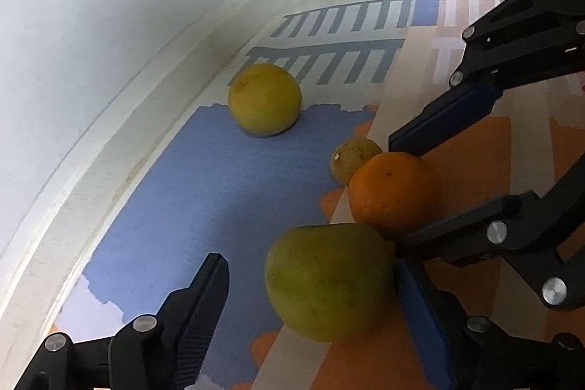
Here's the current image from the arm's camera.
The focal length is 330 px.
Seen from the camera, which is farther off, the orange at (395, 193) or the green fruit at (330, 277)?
the orange
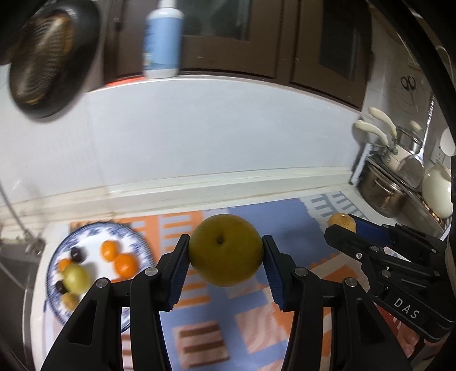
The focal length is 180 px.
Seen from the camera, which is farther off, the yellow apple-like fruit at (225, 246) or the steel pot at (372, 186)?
the steel pot
